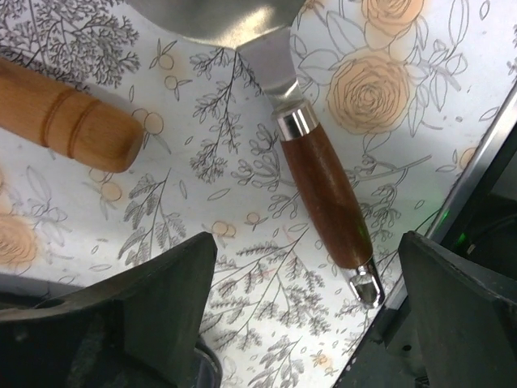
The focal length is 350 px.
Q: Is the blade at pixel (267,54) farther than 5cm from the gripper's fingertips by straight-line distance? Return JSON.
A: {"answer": true}
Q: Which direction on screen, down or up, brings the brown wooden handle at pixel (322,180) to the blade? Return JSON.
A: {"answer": "up"}
